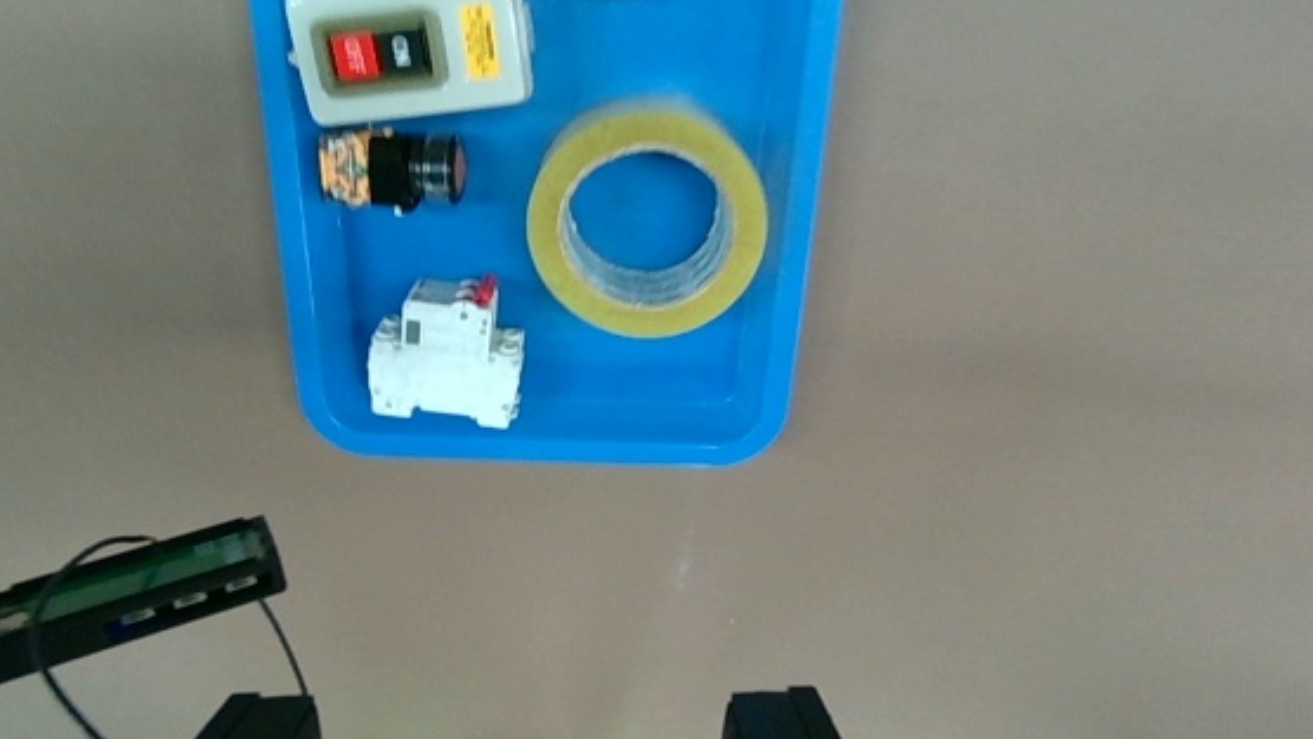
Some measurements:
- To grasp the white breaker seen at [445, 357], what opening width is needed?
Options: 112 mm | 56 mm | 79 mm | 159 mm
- 79 mm
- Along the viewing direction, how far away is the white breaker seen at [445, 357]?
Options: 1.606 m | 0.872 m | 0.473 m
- 0.473 m
